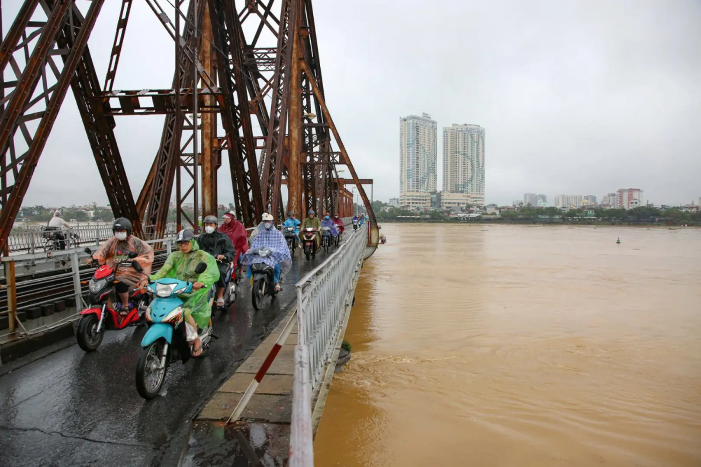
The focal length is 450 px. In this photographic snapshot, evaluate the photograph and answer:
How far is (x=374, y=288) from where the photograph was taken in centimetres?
1762

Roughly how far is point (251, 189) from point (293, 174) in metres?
3.84

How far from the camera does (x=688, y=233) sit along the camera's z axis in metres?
72.4

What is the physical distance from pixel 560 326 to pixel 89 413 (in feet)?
35.6

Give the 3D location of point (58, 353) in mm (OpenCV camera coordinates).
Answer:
(-3164, 1295, 4852)

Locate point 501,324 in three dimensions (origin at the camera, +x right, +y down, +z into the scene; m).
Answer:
(3.90, 2.35, 11.55)

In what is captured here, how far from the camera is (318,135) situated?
24.5 meters

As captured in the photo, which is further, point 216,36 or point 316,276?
point 216,36

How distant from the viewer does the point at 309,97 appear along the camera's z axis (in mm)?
18672

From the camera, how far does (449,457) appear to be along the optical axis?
5066mm

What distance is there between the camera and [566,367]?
8195 millimetres

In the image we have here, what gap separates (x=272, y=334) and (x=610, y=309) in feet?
40.6

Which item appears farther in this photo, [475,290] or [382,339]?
[475,290]

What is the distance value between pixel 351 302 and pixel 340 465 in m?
3.22

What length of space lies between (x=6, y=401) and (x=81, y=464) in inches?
55.5

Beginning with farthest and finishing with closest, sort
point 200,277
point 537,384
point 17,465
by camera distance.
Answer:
point 537,384 → point 200,277 → point 17,465

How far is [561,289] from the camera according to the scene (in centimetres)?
1777

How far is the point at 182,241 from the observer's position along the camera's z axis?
4.63 m

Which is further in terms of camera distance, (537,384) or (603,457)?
(537,384)

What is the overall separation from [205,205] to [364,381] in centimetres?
799

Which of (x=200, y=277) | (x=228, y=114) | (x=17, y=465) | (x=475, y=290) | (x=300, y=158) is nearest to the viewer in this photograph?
(x=17, y=465)

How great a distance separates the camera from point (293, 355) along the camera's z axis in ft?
15.9

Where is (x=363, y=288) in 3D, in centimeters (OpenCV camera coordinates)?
(52, 215, 1759)
